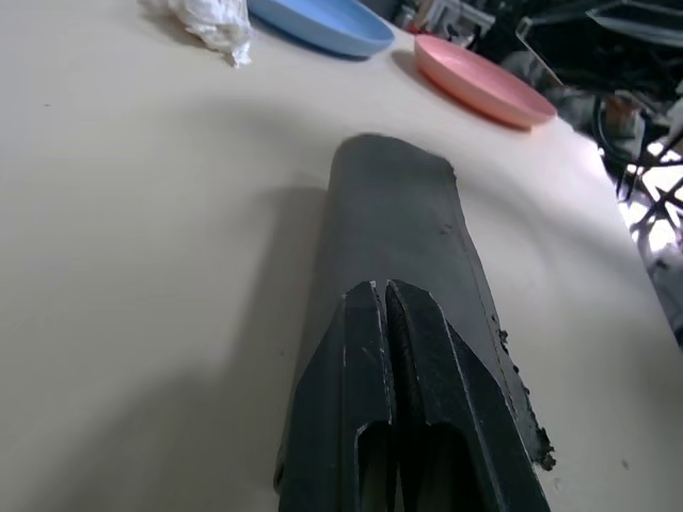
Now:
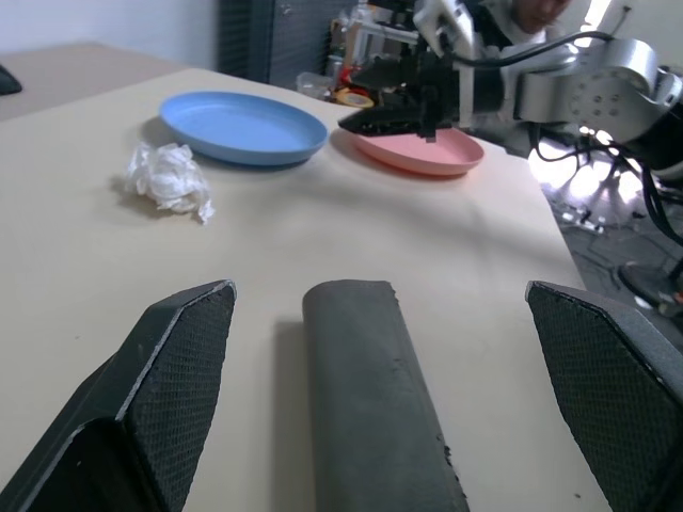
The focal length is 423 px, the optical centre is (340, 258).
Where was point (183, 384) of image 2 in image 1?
on the gripper
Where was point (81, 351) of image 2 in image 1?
[43, 115]
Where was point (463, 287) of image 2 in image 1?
[515, 220]
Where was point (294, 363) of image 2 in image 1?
[306, 217]
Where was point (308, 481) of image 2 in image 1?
[294, 339]
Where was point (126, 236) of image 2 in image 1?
[141, 44]
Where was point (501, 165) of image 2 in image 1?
[566, 138]
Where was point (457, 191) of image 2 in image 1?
[518, 141]
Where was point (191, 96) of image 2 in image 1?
out of view
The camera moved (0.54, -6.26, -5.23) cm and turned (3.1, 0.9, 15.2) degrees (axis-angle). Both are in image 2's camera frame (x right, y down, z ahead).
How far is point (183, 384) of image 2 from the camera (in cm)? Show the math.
Same point in image 1: it moves with the camera, so can't triangulate
Depth by eye: about 7.3 cm
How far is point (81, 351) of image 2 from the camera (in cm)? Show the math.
Same point in image 1: (43, 115)
Lens distortion: small
Corrected for the turn = (43, 115) rotated by (-3.1, -0.9, -15.2) degrees = (12, 221)
Shift in y = 221 - 351 = -130 px
Pixels from centre = 221 - 258 = -37 px
Depth = (focal length * move down - pixels from centre * move ahead) / shift = (423 * (-6.26) - (-37) * (-5.23)) / (-130) = (-2647.98 - 193.51) / (-130) = -2841.49 / (-130) = 21.9 cm
